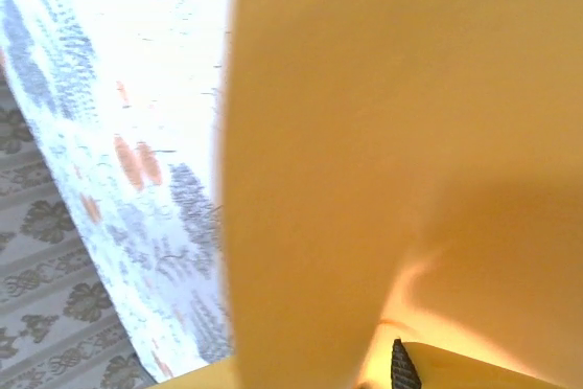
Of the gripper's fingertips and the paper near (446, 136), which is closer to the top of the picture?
the paper near (446, 136)

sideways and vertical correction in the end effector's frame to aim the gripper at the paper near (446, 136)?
right 2.2cm / up 4.8cm

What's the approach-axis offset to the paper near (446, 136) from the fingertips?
1.5cm

